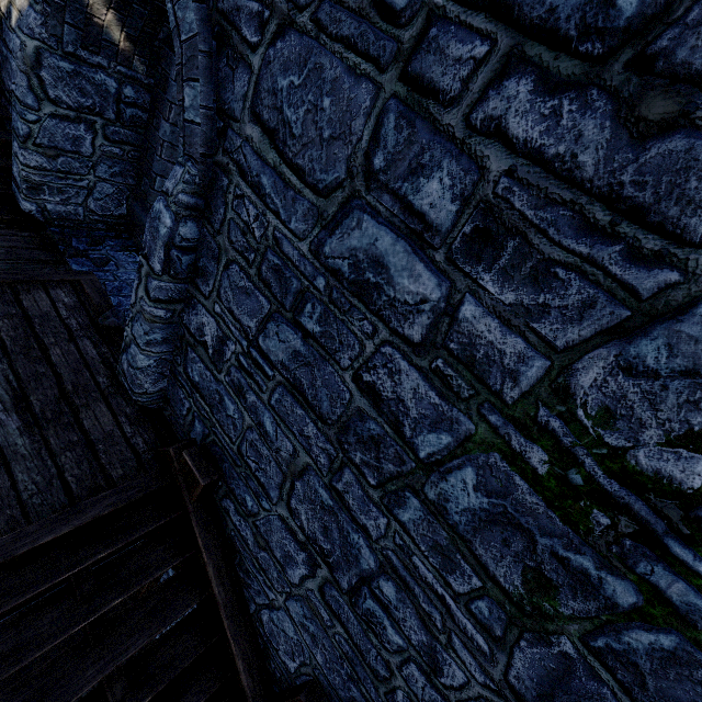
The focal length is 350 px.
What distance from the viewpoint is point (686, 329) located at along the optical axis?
1184mm

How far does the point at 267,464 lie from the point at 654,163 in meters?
2.80

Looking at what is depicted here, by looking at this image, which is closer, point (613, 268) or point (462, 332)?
point (613, 268)

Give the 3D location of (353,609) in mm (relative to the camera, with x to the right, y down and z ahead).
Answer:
(20, 1837, 2496)

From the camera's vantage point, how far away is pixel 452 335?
5.51 feet

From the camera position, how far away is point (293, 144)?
6.70ft

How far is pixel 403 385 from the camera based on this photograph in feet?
6.23

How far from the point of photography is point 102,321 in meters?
4.11

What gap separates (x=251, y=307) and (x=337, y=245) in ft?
2.96

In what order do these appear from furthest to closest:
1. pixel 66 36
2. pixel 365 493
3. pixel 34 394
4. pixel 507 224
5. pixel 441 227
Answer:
pixel 66 36
pixel 34 394
pixel 365 493
pixel 441 227
pixel 507 224

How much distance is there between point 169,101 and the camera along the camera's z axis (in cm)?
427

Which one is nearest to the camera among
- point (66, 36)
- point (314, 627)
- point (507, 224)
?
point (507, 224)

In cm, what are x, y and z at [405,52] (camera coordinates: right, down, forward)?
(24, -133, 157)

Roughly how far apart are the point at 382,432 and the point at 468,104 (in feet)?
5.37

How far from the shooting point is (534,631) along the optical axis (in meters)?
1.71

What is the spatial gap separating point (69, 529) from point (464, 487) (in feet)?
9.89

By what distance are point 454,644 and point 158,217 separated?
11.3 ft

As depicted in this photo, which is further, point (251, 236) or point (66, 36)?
point (66, 36)

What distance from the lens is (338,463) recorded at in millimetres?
2312

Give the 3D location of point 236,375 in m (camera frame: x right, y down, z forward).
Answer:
(-0.92, 0.20, 2.83)

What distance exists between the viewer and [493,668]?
1.89 meters

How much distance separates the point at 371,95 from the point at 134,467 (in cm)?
355

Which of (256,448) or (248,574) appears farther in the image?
(248,574)
